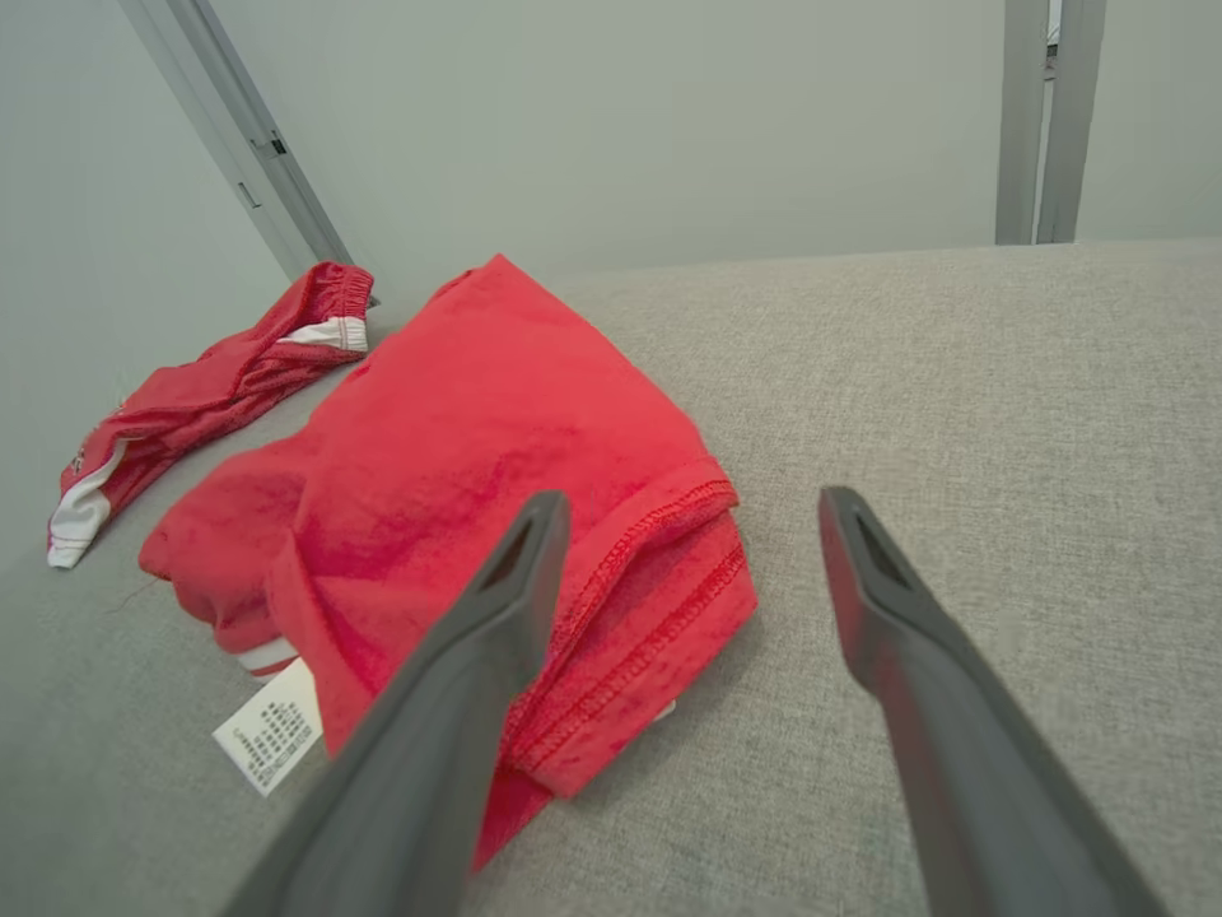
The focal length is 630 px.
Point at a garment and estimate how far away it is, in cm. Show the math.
Position in the image: (323, 545)
Edges: (321, 706), (647, 380)
Apparent size = √((647 - 321)² + (706 - 380)²) = 461 px
True size ≈ 14.9 cm
Distance = focal length · true size / apparent size = 630 · 14.9 / 461 = 20.4 cm
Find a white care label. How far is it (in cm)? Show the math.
Position in the image: (267, 734)
Edges: (237, 766), (315, 695)
Apparent size = √((315 - 237)² + (766 - 695)²) = 105 px
True size ≈ 2.9 cm
Distance = focal length · true size / apparent size = 630 · 2.9 / 105 = 17.4 cm
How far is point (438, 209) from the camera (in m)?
0.886
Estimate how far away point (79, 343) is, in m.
0.685
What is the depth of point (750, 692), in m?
0.185
